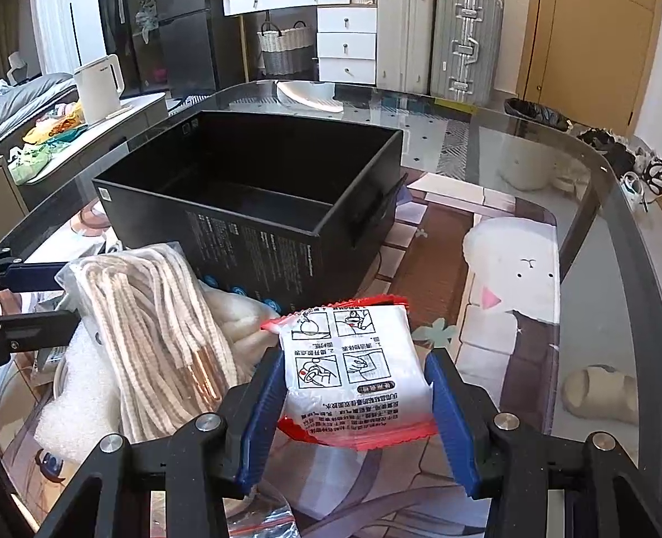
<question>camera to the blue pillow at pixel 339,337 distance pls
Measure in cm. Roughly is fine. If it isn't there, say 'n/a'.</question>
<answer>n/a</answer>
